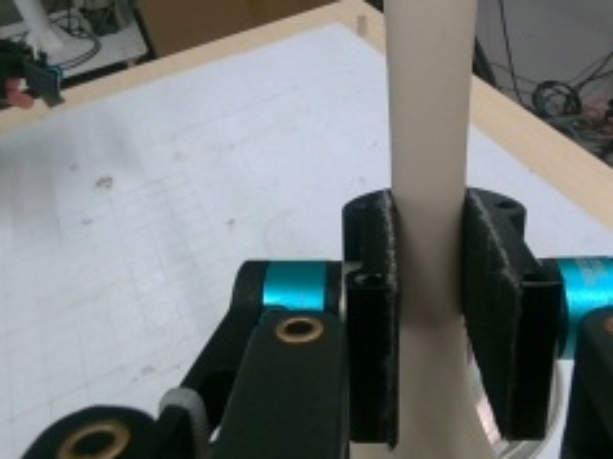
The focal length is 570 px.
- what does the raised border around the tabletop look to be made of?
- Wood, by the look of it.
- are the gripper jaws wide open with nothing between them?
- No, they're holding something.
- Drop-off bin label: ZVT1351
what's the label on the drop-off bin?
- ZVT1351
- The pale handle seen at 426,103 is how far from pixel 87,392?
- roughly 36.7 cm
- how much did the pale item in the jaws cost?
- Can't tell from the photo.
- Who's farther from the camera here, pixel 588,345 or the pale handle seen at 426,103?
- the pale handle seen at 426,103
